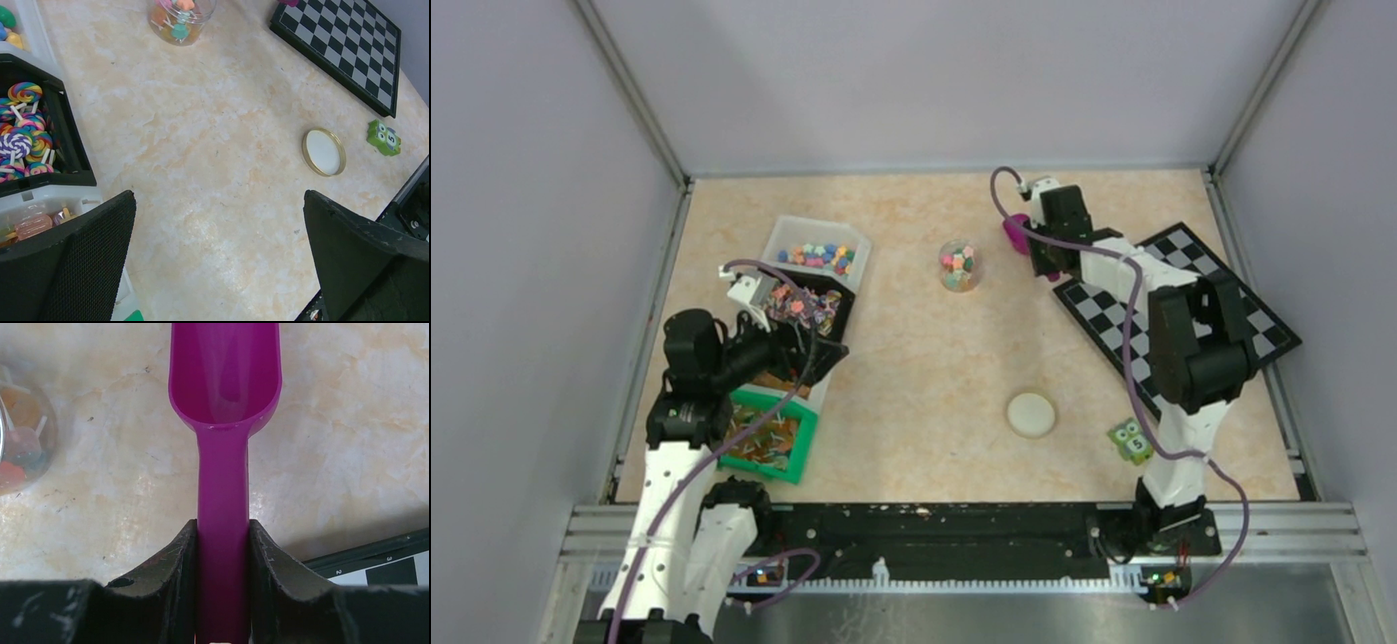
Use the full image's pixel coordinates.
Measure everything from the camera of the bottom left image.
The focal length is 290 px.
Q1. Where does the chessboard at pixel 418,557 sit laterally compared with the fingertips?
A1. 13.0 centimetres to the right

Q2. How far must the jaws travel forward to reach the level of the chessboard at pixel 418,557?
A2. 0.8 centimetres

